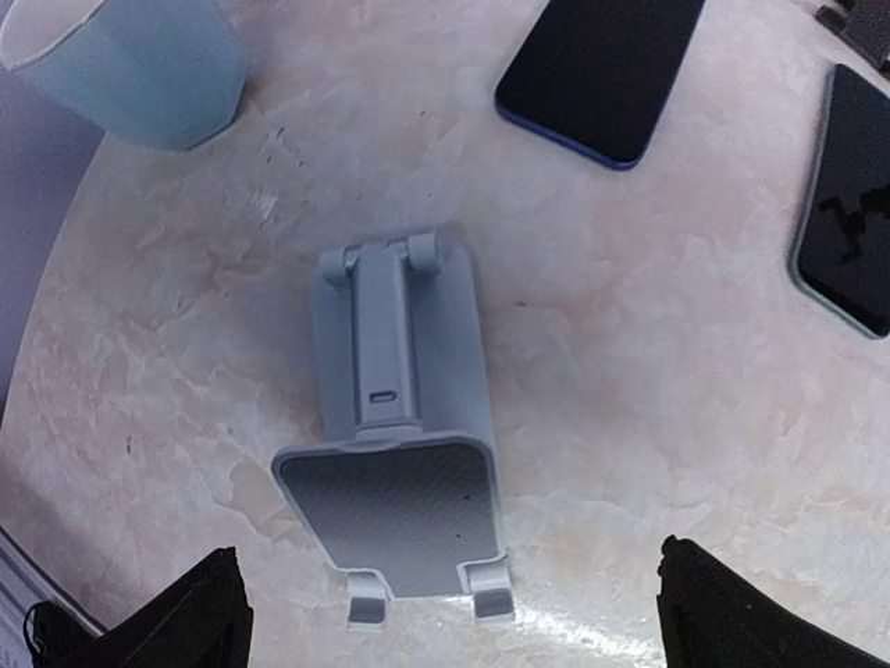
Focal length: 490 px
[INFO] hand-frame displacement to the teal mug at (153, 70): 11.2 centimetres to the left, 11.4 centimetres up and 11.2 centimetres forward
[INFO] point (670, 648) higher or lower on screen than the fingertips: lower
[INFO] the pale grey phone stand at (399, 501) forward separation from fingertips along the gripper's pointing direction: 4.3 centimetres
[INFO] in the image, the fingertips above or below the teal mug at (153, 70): below
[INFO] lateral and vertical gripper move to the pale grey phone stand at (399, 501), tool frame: 1.5 centimetres to the left and 2.1 centimetres down
